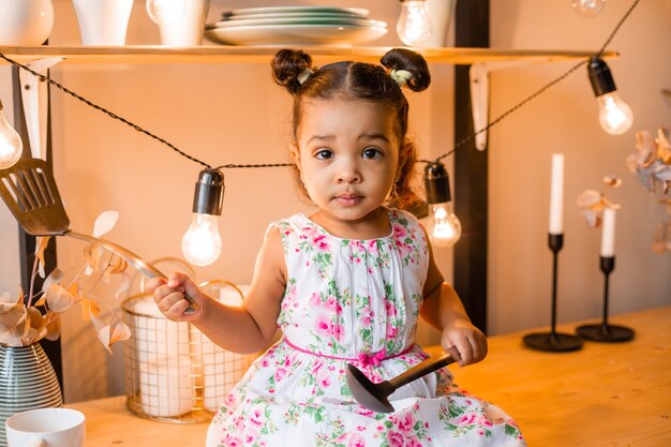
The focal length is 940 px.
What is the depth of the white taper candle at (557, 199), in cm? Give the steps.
Endpoints: (557, 153), (555, 234)
Physical size ≈ 15.0 cm
Size in the image = sqrt((557 - 555)^2 + (234 - 153)^2) = 81 px
Depth = focal length * physical size / size in the image = 940 * 15.0 / 81 = 174.1 cm
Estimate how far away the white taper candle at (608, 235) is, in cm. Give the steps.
Endpoints: (609, 208), (607, 257)
Physical size ≈ 9.6 cm
Size in the image = sqrt((609 - 607)^2 + (257 - 208)^2) = 49 px
Depth = focal length * physical size / size in the image = 940 * 9.6 / 49 = 184.2 cm
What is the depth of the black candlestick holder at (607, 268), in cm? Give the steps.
Endpoints: (614, 257), (586, 340)
Physical size ≈ 17.0 cm
Size in the image = sqrt((614 - 586)^2 + (340 - 257)^2) = 88 px
Depth = focal length * physical size / size in the image = 940 * 17.0 / 88 = 181.6 cm
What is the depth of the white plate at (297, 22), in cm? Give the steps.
Endpoints: (211, 23), (385, 22)
Physical size ≈ 23.6 cm
Size in the image = sqrt((385 - 211)^2 + (23 - 22)^2) = 174 px
Depth = focal length * physical size / size in the image = 940 * 23.6 / 174 = 127.5 cm
